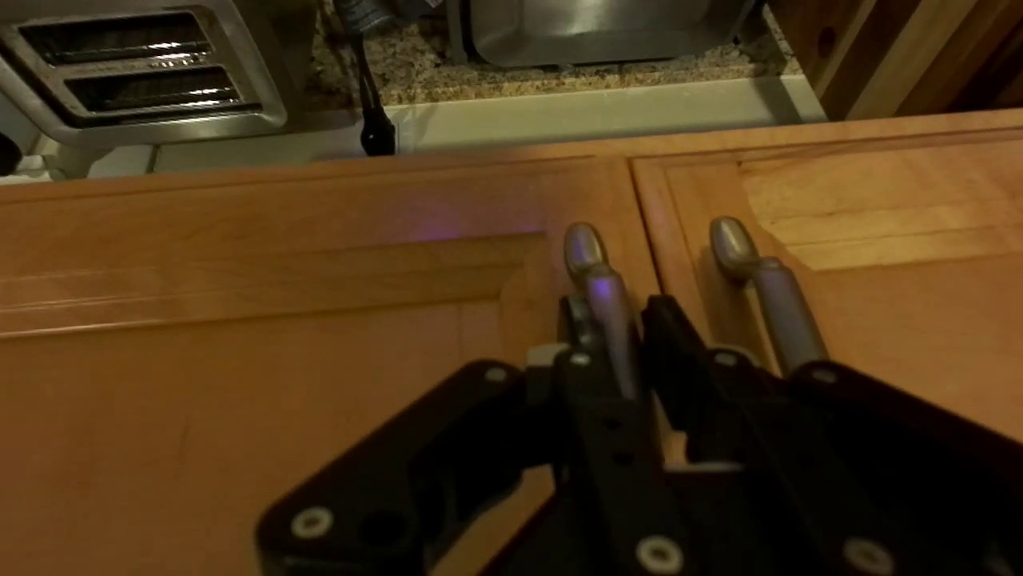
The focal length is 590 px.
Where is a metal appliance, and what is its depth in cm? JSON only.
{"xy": [523, 33], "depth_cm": 58.3}
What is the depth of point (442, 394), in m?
0.11
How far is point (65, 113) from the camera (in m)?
0.58
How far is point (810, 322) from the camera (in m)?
0.17
